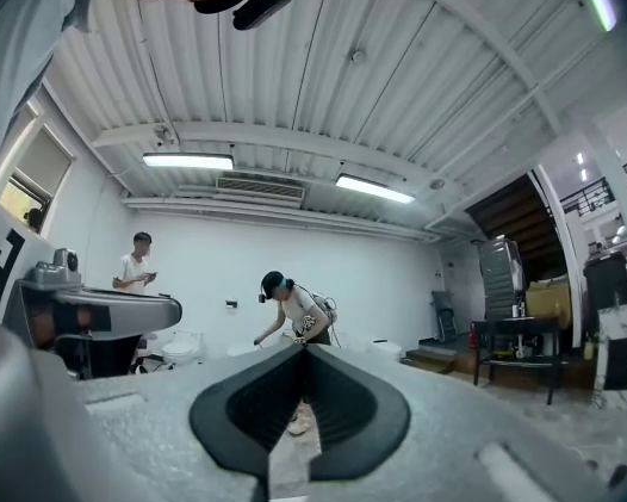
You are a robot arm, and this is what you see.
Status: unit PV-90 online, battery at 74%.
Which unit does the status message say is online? The unit that is online is PV-90.
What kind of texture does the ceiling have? Corrugated, with ridges
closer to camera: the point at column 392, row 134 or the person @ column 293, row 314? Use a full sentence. Comparing the point at column 392, row 134 and the person @ column 293, row 314, the smaller distance from the camera belongs to the person @ column 293, row 314.
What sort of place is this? An indoor room with white walls
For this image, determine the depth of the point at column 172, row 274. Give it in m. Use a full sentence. In camera coordinates, the point at column 172, row 274 has a depth of 2.50 meters.
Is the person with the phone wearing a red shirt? No, it's white.
